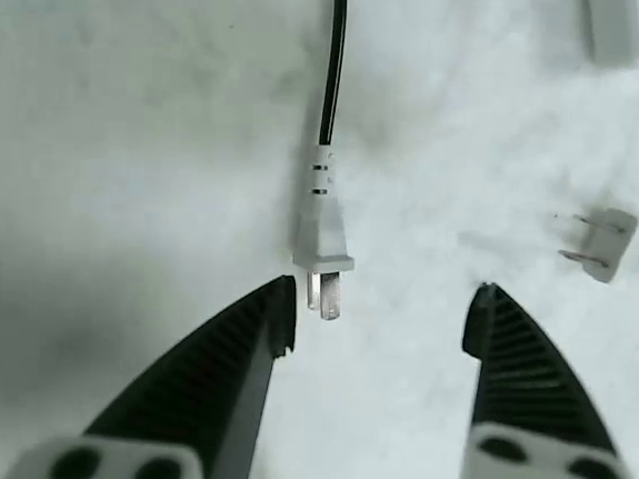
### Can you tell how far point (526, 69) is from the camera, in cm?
15.5 cm

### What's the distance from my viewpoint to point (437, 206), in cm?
16.6 cm

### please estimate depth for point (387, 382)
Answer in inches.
7.1 in

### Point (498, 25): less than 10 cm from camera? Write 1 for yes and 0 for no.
0

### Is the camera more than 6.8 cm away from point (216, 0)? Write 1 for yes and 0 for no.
1

